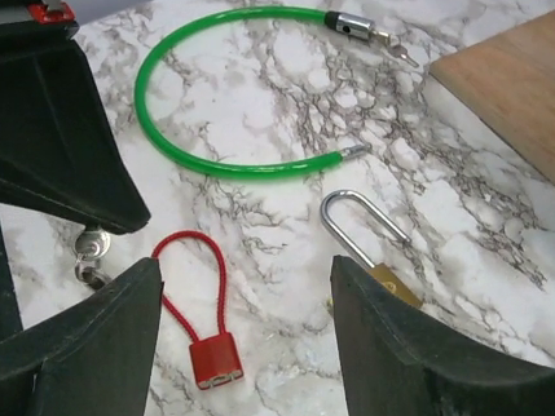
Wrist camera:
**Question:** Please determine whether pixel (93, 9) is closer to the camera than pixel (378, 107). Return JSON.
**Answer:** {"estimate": false}

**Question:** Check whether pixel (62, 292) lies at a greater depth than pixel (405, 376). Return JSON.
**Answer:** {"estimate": true}

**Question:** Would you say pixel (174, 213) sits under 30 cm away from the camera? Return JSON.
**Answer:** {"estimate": false}

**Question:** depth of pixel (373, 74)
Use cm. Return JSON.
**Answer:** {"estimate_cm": 54.9}

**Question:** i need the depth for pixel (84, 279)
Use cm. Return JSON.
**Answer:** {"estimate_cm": 42.2}

